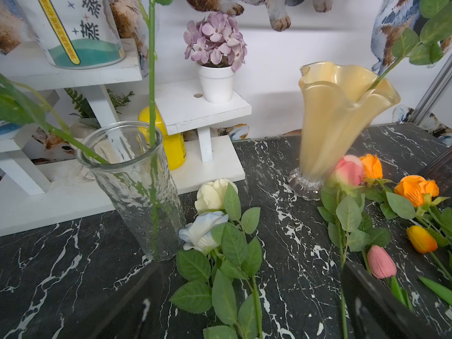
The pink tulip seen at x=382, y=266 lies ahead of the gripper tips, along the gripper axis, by 13 cm.
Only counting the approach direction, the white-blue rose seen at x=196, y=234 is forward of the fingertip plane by 15 cm.
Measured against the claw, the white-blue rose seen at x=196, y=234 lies left.
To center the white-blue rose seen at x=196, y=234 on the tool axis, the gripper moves 9 cm left and 13 cm down.
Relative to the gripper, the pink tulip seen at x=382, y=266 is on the right.
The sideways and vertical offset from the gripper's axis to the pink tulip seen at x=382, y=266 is 20 cm right and 17 cm down.
